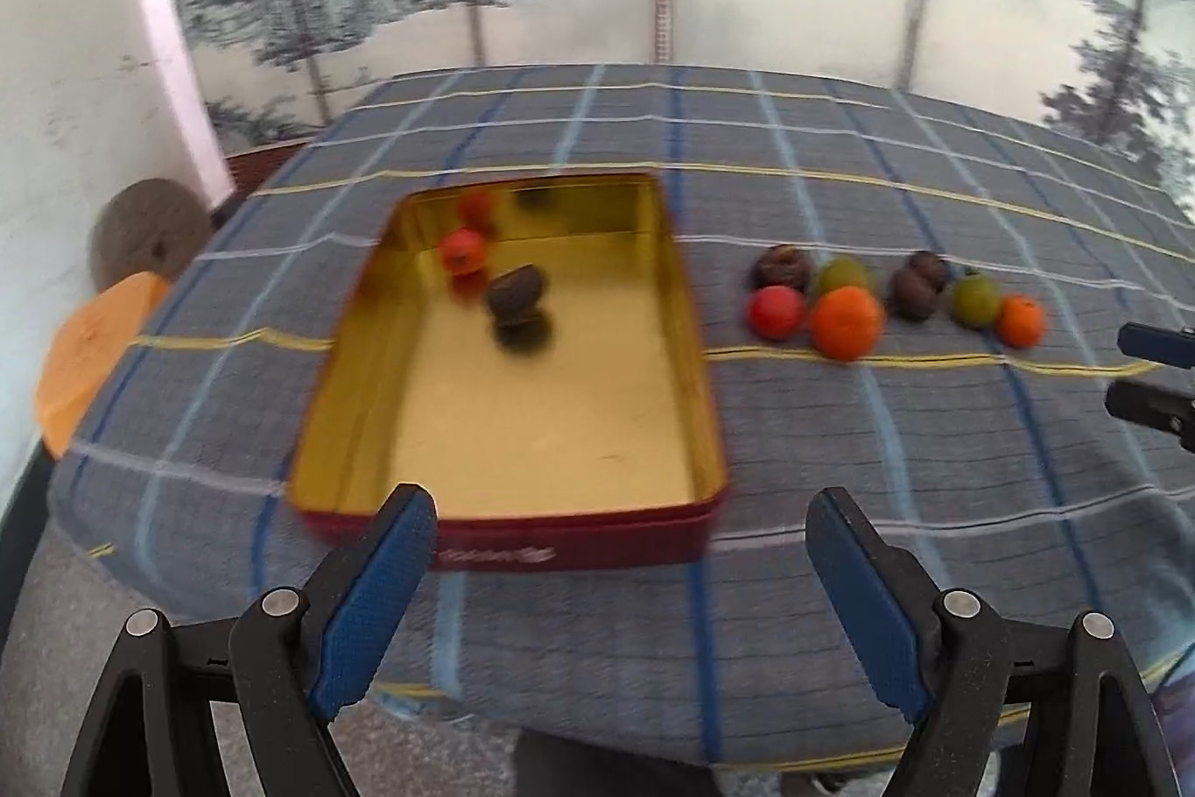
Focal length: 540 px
Input: How wide does the hand have to open to take the red fruit at (774, 309)? Tell me briefly.
Output: The red fruit at (774, 309) has a width of 3.2 cm.
Input: please estimate depth for the red fruit at (774, 309)
Tell me briefly.
Output: The red fruit at (774, 309) is at a depth of 28.5 cm.
